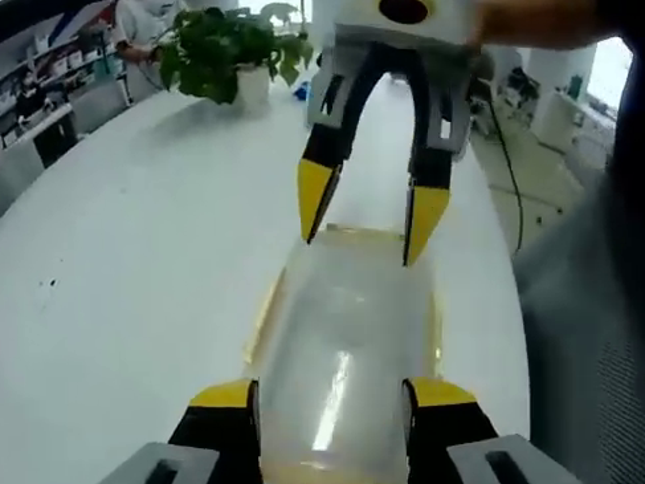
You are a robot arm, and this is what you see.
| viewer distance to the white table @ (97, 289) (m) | 0.26 |
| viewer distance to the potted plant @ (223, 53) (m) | 0.47 |
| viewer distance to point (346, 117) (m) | 0.16 |
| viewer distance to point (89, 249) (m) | 0.30 |
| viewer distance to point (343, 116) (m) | 0.16 |
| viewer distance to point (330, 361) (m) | 0.22 |
